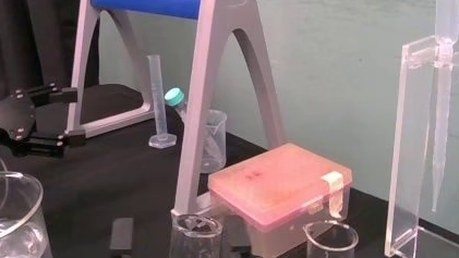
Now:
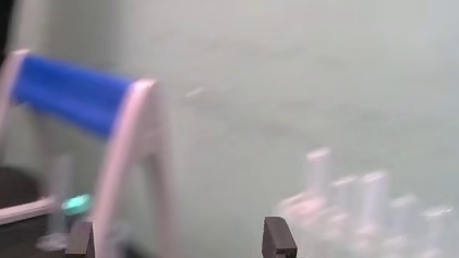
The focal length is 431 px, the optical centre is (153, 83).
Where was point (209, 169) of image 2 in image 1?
[310, 60]
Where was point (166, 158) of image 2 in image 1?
[259, 31]
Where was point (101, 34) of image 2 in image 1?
out of view
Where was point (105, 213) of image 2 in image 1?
[199, 88]
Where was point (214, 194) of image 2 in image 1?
[317, 86]
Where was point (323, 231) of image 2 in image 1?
[458, 74]
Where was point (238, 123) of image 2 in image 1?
[337, 4]
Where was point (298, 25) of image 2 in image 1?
out of view
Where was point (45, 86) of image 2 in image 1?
out of view
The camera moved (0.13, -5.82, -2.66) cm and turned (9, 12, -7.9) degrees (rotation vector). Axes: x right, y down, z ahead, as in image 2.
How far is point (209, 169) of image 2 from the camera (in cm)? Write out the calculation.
Same point in image 1: (310, 60)
Lens distortion: small
With the camera's turn undone = (310, 60) rotated by (-9, -12, 7.9) degrees = (212, 142)
Parallax in y = 142 - 169 = -27 px
Pixels from centre = 142 - 83 = 59 px
Depth = (focal length * move down - pixels from centre * move ahead) / parallax = (431 * (-5.82) - 59 * (-2.66)) / (-27) = (-2508.42 - (-156.94)) / (-27) = -2351.48 / (-27) = 87.1 cm
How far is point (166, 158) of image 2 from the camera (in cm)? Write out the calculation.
Same point in image 1: (259, 31)
Lens distortion: small
With the camera's turn undone = (259, 31) rotated by (-9, -12, 7.9) degrees = (168, 108)
Parallax in y = 108 - 158 = -50 px
Pixels from centre = 108 - 83 = 25 px
Depth = (focal length * move down - pixels from centre * move ahead) / parallax = (431 * (-5.82) - 25 * (-2.66)) / (-50) = (-2508.42 - (-66.5)) / (-50) = -2441.92 / (-50) = 48.8 cm
